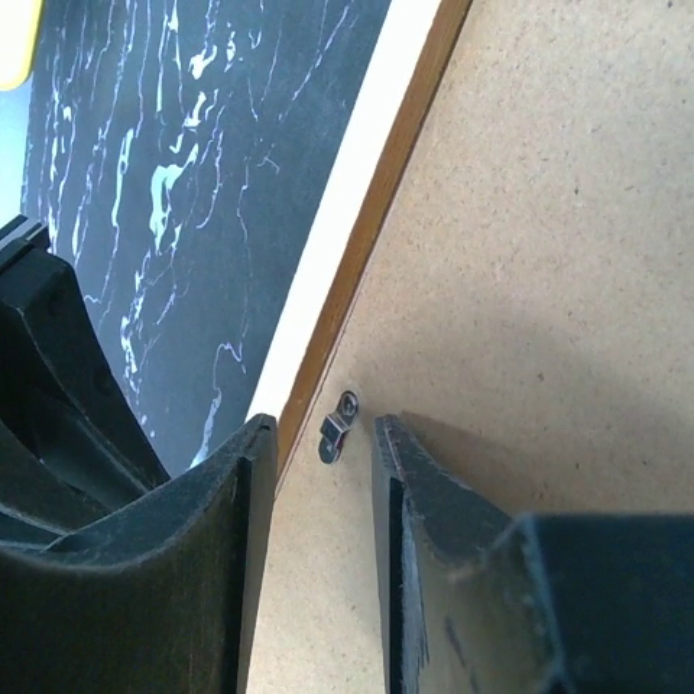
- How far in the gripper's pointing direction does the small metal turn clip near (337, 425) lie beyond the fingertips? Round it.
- roughly 1 cm
